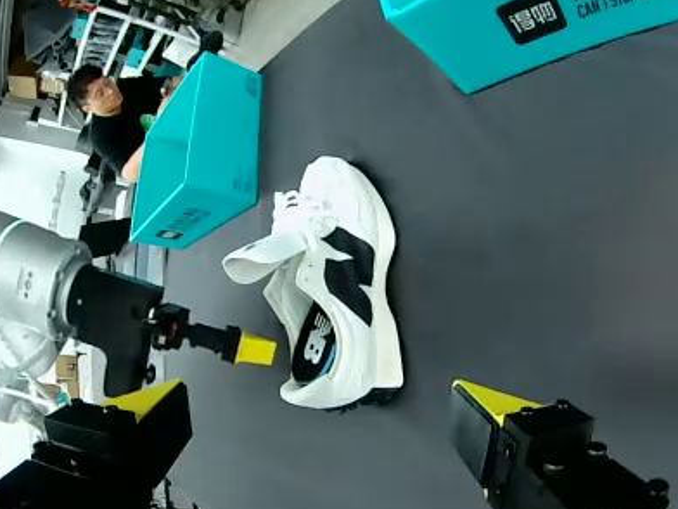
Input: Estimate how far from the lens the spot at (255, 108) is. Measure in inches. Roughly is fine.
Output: Approximately 26 in
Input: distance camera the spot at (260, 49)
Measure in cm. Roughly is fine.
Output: Approximately 247 cm
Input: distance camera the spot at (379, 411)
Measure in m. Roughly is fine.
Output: Approximately 0.38 m
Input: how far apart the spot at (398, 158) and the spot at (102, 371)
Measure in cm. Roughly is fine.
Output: Approximately 203 cm
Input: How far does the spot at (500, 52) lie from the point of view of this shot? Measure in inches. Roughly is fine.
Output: Approximately 11 in
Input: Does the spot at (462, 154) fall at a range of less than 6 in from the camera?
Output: Nope
